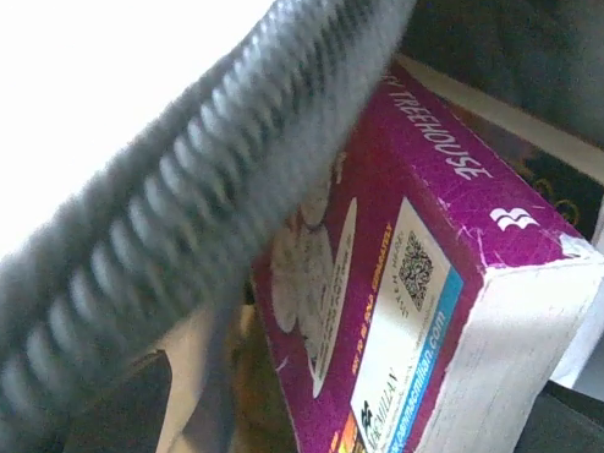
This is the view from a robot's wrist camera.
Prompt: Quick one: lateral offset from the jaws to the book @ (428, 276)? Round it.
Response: 0.02 m to the right

